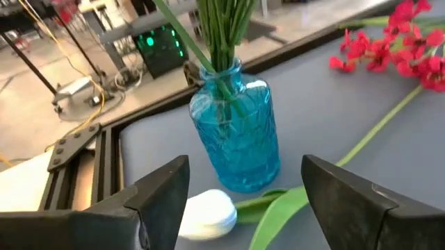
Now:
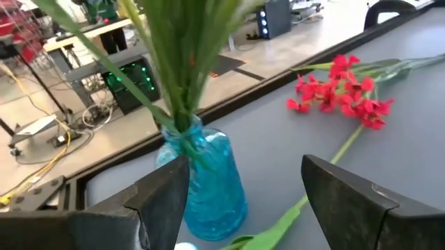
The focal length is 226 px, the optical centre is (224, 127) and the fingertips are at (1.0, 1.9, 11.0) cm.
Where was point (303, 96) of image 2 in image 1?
[349, 55]
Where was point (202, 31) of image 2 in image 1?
out of view
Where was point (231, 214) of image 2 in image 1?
[265, 167]
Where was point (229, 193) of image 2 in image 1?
[266, 144]
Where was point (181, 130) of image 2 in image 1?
[218, 70]
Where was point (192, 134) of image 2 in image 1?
[230, 74]
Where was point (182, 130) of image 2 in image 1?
[220, 70]
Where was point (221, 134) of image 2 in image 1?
[260, 82]
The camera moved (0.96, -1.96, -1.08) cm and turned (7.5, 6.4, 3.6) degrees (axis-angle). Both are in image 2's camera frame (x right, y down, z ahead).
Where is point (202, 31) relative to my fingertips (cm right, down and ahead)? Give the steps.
Same point in image 1: out of view, so can't triangulate
Estimated depth: about 11.5 cm
Right of the camera = (x - centre x) * depth / focal length = (202 - 224) * 11.5 / 226 = -1.1 cm
Down from the camera = (y - centre y) * depth / focal length = (31 - 127) * 11.5 / 226 = -4.9 cm
From the fingertips = (right, down, depth) - fingertips = (-1.1, -4.9, 11.5) - (1.0, 1.9, 11.0) = (-2.1, -6.8, 0.5) cm
Between the fingers? no
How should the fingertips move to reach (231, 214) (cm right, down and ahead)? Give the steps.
Same point in image 1: (265, 167)
Lens distortion: small
Without the rotation = (265, 167) rotated by (-7.5, -6.4, -3.6) degrees = (244, 196)
Parallax in y = 196 - 214 = -18 px
Pixels from centre = 196 - 127 = 69 px
Depth = (focal length * move down - pixels from centre * move ahead) / parallax = (226 * (-1.96) - 69 * (-1.08)) / (-18) = (-442.96 - (-74.52)) / (-18) = -368.44 / (-18) = 20.5 cm
Right of the camera = (x - centre x) * depth / focal length = (231 - 224) * 20.5 / 226 = 0.6 cm
Down from the camera = (y - centre y) * depth / focal length = (214 - 127) * 20.5 / 226 = 7.9 cm
From the fingertips = (right, down, depth) - fingertips = (0.6, 7.9, 20.5) - (1.0, 1.9, 11.0) = (-0.4, 6.0, 9.5) cm
Between the fingers? no
